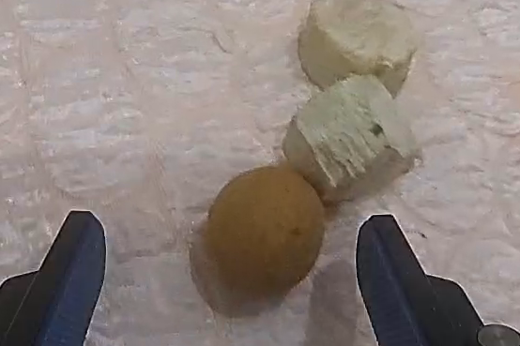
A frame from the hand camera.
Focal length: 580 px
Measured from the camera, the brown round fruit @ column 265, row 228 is 11 cm away.
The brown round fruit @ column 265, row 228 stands 2 cm high.
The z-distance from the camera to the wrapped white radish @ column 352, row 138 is 12 cm.
